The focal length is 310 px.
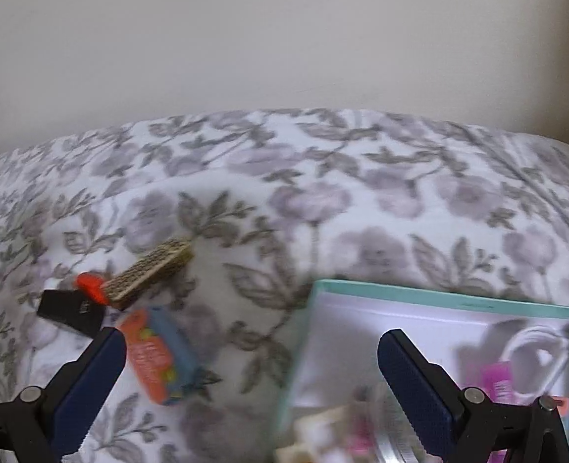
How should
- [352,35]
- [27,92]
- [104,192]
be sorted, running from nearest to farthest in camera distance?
[352,35]
[104,192]
[27,92]

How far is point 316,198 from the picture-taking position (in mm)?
269

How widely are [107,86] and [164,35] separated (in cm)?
14.3

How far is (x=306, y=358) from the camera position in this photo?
0.611ft

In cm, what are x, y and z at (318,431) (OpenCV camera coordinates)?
(2.1, 10.5, 13.7)

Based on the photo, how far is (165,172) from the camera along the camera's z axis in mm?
323

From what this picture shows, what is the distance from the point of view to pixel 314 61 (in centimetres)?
33.0

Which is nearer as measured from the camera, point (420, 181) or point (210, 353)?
point (210, 353)

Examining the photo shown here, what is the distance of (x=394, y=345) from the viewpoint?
9.4cm

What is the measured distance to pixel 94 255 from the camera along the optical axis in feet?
0.865

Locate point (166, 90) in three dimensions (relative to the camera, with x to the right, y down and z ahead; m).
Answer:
(-0.167, -0.208, 0.387)

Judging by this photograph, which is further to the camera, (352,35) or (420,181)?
(352,35)

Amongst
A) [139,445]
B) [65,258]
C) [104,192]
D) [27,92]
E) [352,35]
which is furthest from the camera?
[27,92]

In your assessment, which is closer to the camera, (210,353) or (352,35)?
(210,353)

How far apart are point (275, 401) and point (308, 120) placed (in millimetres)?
294

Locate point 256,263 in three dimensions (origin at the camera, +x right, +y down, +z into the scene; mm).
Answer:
(-22, 25, 237)

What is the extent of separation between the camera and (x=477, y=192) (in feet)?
0.833

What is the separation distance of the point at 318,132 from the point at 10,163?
0.653 m

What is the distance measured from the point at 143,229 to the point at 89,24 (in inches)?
13.43

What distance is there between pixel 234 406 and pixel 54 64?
0.572 m

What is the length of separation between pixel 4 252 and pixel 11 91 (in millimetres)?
391

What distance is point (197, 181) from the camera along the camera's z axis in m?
0.300

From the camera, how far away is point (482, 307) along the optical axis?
0.171 m
